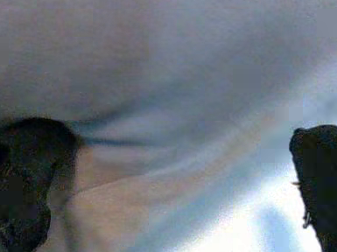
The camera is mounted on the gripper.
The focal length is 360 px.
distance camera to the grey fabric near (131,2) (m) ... 0.068
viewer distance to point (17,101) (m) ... 0.077
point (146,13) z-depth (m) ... 0.069
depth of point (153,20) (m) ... 0.070
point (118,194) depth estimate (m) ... 0.108
